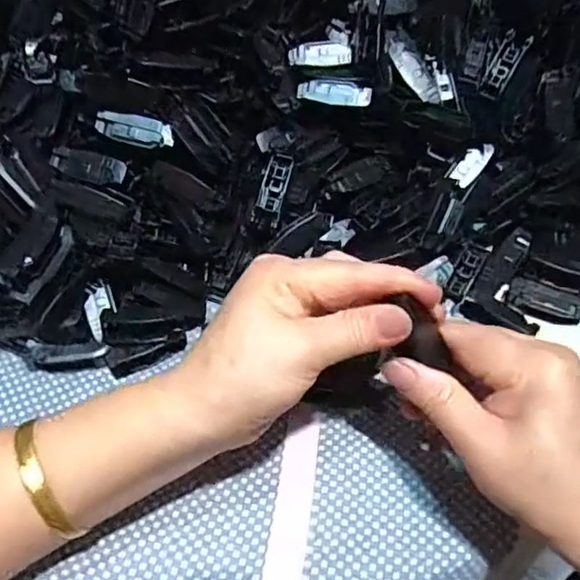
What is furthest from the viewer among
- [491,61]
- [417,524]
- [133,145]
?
[491,61]

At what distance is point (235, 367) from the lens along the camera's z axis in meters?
0.229

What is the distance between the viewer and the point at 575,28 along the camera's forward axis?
408 mm

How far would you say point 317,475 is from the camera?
1.023 feet

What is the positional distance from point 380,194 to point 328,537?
0.693 feet

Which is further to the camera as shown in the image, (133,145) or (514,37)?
(514,37)

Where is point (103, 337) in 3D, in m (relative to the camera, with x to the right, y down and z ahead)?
(-0.112, 0.029, 0.348)

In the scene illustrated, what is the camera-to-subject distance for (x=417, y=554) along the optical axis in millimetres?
288

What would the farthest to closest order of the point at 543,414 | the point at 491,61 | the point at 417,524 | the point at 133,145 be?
the point at 491,61 → the point at 133,145 → the point at 417,524 → the point at 543,414

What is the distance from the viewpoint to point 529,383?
0.234m

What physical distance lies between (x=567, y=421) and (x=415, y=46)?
0.272 metres

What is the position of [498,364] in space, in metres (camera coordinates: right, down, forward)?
(0.088, 0.031, 0.244)

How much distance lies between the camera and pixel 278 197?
37.8 cm

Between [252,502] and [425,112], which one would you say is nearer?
[252,502]

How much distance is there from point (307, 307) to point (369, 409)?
11.7 centimetres

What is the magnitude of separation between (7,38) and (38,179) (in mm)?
108

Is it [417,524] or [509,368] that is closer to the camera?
[509,368]

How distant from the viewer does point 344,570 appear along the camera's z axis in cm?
28.1

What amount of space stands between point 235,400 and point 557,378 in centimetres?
13.0

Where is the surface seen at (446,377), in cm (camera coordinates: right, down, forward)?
(6.9, 3.9, 25.7)

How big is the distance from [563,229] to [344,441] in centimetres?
20.5

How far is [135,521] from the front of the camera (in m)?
0.297

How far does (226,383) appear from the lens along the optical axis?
0.228m
